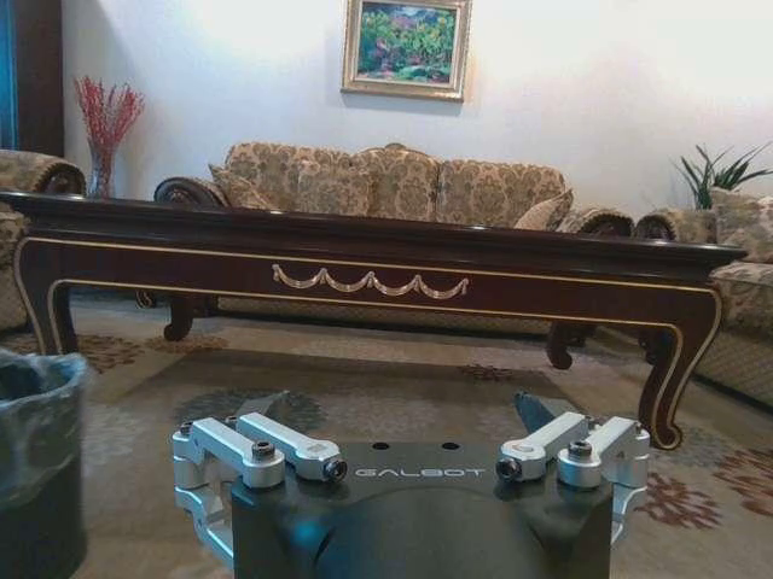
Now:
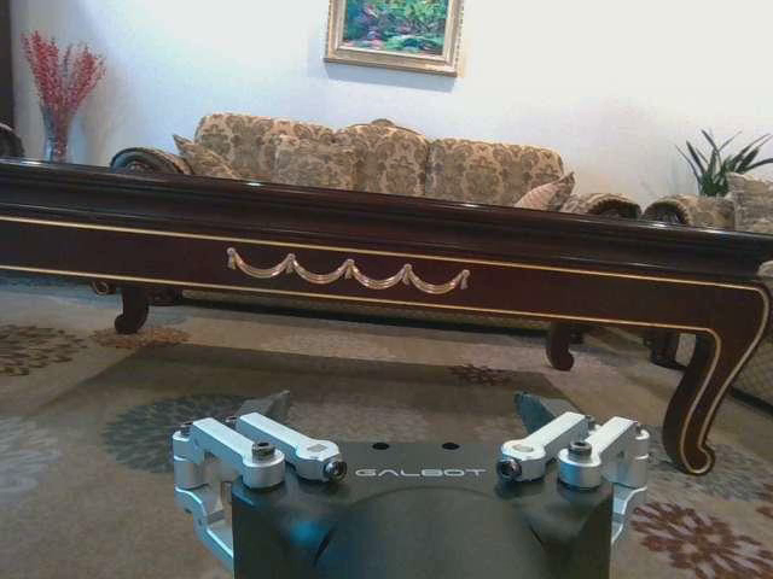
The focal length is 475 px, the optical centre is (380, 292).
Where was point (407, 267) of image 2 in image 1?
[418, 277]
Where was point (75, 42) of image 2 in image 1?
[119, 84]
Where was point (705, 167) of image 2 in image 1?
[701, 179]
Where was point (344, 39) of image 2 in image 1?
[359, 71]
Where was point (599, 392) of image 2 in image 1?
[592, 387]
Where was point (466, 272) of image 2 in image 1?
[466, 280]
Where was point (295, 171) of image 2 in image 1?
[316, 194]
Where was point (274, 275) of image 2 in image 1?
[311, 286]
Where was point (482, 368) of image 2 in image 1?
[488, 367]
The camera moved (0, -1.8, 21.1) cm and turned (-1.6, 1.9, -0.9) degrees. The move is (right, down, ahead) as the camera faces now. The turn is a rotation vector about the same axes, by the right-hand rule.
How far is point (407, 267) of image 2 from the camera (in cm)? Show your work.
Same point in image 1: (418, 277)
Lens distortion: small
With the camera's turn undone = (418, 277) rotated by (1.6, -1.9, 0.9) degrees = (403, 264)
Parallax in x = 403 - 407 = -4 px, too small to triangulate
Estimated depth ~ 90.0 cm
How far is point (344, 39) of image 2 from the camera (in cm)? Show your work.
Same point in image 1: (359, 71)
Lens distortion: small
With the camera's turn undone = (359, 71) rotated by (1.6, -1.9, 0.9) degrees = (346, 54)
Parallax in y = 54 - 39 = 15 px
Pixels from centre = 54 - 292 = -238 px
Depth = (focal length * move down - pixels from centre * move ahead) / parallax = (475 * (-1.8) - (-238) * 21.1) / 15 = (-855 - (-5021.8)) / 15 = 4166.8 / 15 = 277.8 cm
